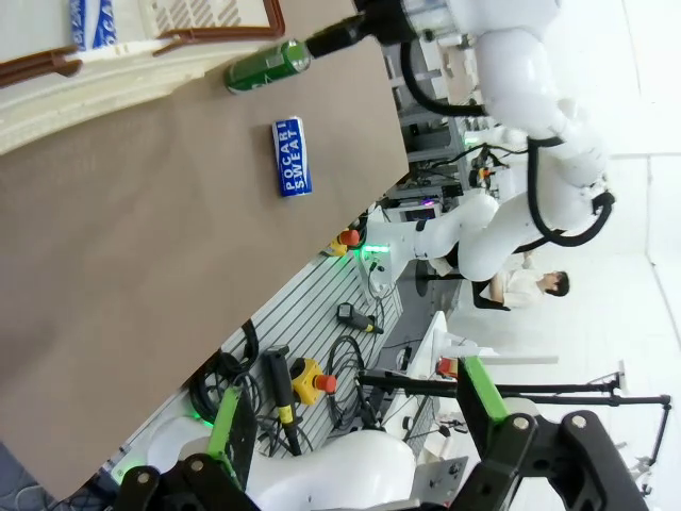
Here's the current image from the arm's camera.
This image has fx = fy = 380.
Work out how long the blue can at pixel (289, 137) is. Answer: 131 millimeters
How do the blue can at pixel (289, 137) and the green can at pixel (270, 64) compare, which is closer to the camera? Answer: The green can
